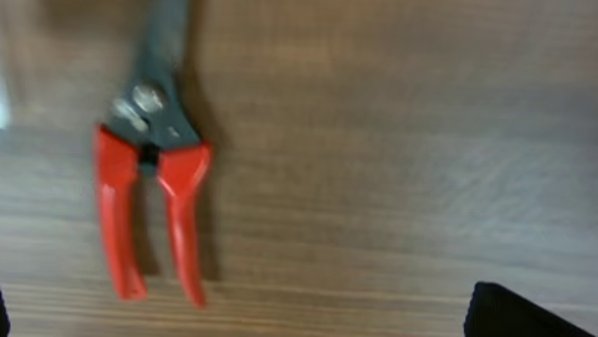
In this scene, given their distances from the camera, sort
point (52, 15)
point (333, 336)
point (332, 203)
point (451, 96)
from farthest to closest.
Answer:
point (333, 336), point (332, 203), point (451, 96), point (52, 15)

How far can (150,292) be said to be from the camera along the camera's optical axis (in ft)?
0.853

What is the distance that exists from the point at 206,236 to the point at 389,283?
0.322 ft

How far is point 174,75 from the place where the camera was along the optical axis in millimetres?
188

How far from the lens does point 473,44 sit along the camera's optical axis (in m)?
0.198

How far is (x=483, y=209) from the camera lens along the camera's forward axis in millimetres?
240

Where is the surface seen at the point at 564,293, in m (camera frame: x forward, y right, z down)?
(0.269, 0.135, 0.063)

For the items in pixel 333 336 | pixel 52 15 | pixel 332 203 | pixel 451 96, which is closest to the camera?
pixel 52 15

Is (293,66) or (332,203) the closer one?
(293,66)

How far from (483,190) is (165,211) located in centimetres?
15.1

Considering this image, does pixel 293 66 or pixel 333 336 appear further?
pixel 333 336

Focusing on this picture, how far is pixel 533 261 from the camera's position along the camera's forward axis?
0.256m

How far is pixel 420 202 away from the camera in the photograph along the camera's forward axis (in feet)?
0.774

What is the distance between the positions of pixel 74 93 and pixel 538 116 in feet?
0.660

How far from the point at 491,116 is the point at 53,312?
252mm

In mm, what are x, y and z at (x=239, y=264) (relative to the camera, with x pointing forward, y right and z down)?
(252, -32, 50)

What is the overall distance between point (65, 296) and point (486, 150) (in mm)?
231

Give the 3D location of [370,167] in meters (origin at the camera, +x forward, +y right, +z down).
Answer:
(0.225, 0.032, -0.001)

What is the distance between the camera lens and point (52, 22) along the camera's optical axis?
0.599ft

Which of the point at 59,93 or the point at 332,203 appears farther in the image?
the point at 332,203

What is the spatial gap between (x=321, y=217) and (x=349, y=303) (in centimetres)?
5.9

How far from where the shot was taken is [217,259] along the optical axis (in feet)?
0.819

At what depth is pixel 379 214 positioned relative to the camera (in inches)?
9.39
